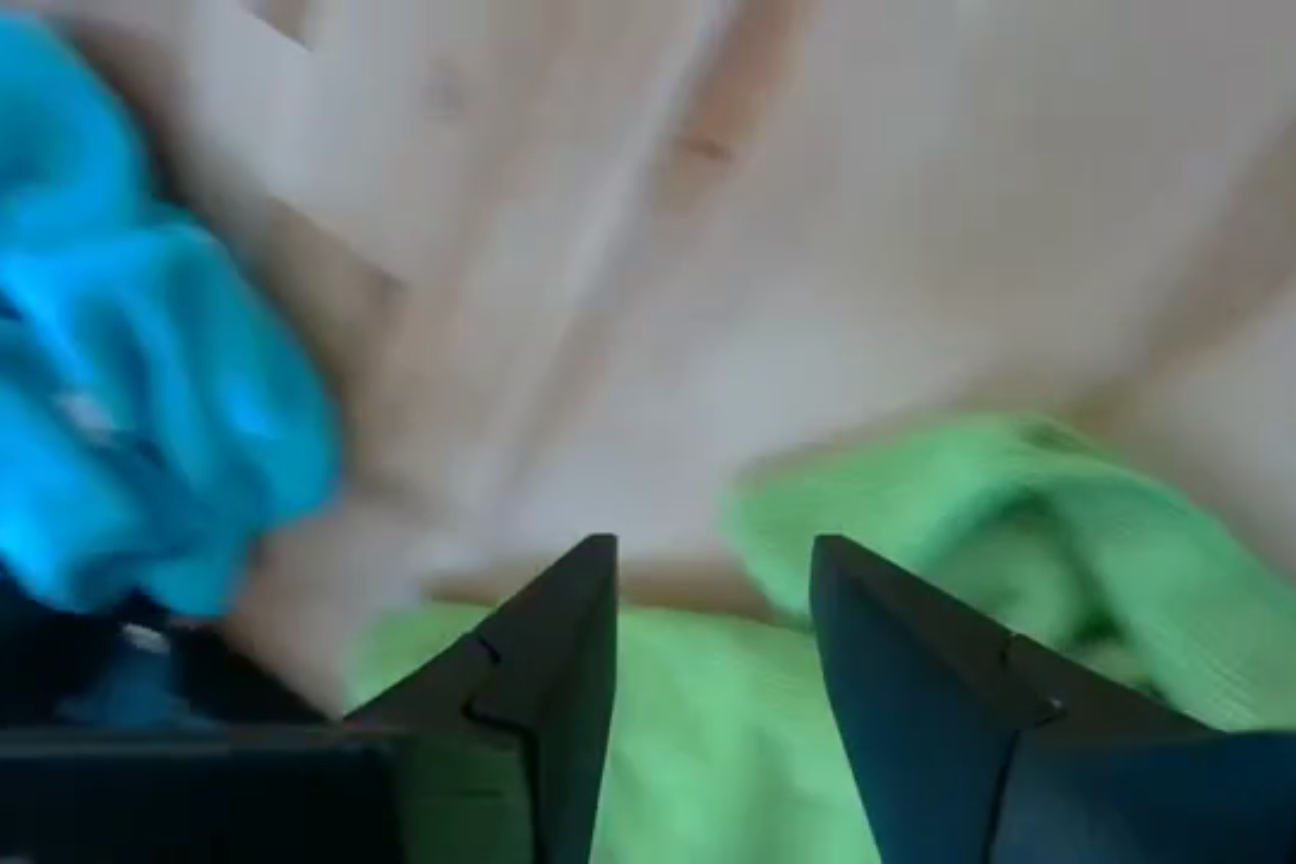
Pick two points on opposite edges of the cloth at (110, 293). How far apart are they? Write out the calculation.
Actual span ≈ 14.6 cm
Edge pixels: (110, 94), (110, 606)
Span in pixels = 606 − 94 = 512 px
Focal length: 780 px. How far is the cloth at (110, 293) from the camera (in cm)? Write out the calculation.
Distance from the camera = focal length × actual span ÷ span in pixels = 780 × 14.6 ÷ 512 = 22.2 cm
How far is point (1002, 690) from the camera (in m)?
0.06
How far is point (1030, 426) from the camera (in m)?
0.15
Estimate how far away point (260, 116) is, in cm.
19.6
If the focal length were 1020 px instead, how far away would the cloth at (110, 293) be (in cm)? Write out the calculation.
Distance from the camera = focal length × actual span ÷ span in pixels = 1020 × 14.6 ÷ 512 = 29.1 cm
